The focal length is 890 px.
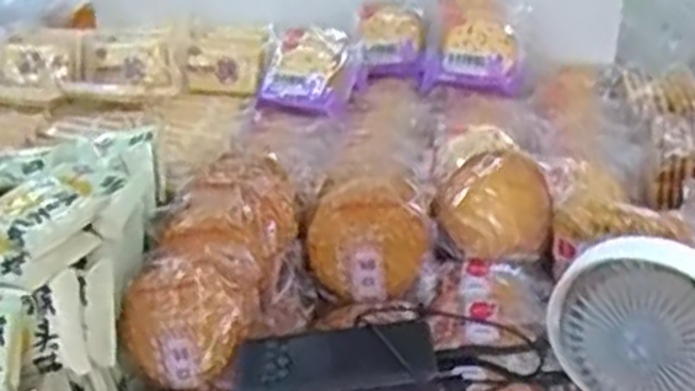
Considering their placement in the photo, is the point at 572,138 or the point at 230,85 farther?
the point at 230,85

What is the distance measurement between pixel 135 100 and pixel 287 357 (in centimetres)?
39.8

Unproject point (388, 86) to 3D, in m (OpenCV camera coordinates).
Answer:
(0.042, -0.113, 0.913)

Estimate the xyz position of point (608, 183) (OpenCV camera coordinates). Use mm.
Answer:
(213, -10, 722)

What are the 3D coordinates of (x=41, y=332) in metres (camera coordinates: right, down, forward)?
(-0.198, 0.089, 0.575)

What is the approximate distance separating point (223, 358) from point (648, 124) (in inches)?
17.15

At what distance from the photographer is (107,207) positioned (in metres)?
0.626

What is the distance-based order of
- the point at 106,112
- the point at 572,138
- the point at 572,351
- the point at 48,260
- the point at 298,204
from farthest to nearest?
the point at 106,112
the point at 572,138
the point at 298,204
the point at 48,260
the point at 572,351

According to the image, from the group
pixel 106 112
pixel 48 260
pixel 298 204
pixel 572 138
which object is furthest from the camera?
pixel 106 112

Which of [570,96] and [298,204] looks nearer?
[298,204]

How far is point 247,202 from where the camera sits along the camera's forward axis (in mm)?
673

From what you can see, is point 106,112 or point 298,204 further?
point 106,112

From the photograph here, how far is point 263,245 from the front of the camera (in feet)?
2.160

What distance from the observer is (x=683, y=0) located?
3.161ft

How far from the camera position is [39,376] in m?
0.579

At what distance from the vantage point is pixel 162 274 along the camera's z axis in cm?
63.6

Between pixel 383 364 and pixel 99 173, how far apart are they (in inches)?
10.51

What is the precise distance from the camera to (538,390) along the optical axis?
0.614 m

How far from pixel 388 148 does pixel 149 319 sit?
0.278 m

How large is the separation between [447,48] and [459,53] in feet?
0.045

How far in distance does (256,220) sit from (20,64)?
0.413m

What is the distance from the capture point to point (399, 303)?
699 mm

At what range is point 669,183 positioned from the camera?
72.2 centimetres
